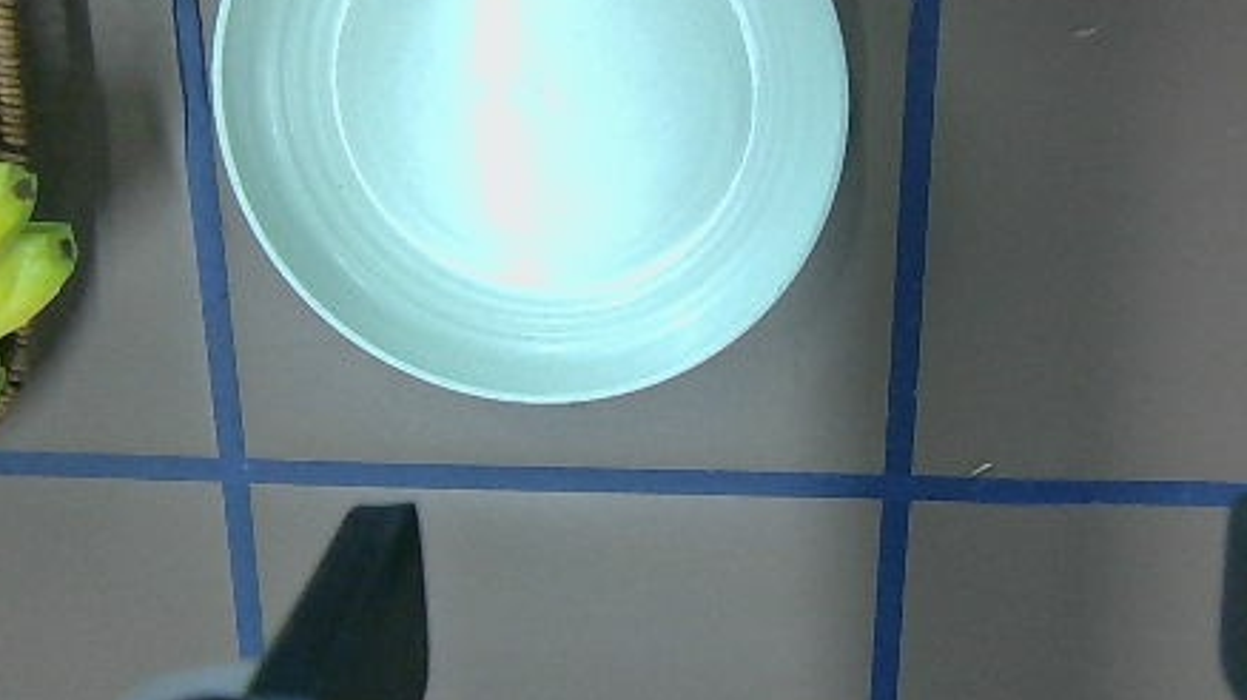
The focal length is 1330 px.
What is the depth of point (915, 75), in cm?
42.9
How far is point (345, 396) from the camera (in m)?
0.47
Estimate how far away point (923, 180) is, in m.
0.44
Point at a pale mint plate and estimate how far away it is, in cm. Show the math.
Location: (528, 78)
Opposite edges: (214, 88), (846, 88)
Apparent span = 846 − 214 = 632 px
Actual span ≈ 19.6 cm
Depth = focal length × actual span / apparent span = 1330 × 19.6 / 632 = 41.2 cm
